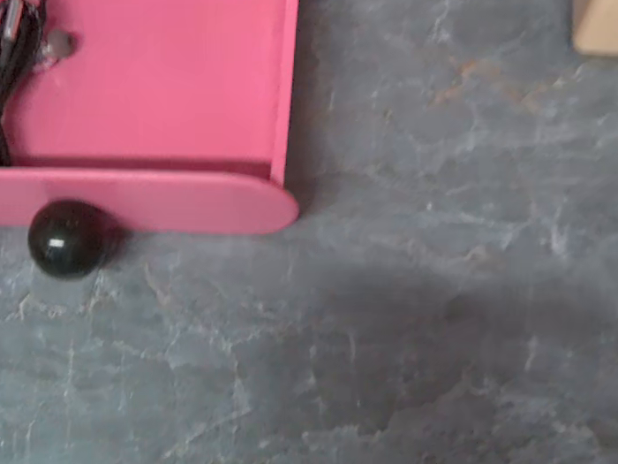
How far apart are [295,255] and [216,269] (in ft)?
0.108

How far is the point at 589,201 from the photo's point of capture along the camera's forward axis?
0.244m

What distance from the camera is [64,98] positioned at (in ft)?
0.890

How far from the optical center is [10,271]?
251mm

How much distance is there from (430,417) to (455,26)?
16.4 cm

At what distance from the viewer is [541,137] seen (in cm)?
25.7

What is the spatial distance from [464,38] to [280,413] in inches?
6.86

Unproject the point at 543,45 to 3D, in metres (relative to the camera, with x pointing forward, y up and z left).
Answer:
(0.275, 0.075, -0.100)

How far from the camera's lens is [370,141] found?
262mm

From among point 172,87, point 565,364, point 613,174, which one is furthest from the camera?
point 172,87

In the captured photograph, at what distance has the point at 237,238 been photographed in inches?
9.81

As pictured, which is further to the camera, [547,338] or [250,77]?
[250,77]

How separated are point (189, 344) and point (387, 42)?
0.156 meters

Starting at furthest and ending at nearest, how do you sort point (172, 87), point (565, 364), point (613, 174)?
point (172, 87) > point (613, 174) > point (565, 364)

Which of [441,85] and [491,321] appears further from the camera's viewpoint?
[441,85]

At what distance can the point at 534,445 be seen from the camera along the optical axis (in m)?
0.211

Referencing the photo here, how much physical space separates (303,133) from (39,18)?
5.25 inches

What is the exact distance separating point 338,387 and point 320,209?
6.9 cm

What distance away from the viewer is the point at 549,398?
21.7 cm

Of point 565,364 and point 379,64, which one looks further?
point 379,64

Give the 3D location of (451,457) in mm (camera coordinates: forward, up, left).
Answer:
(211, -72, -47)

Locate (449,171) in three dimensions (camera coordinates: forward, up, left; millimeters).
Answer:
(254, 23, -56)

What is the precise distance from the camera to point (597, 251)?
23.7 cm
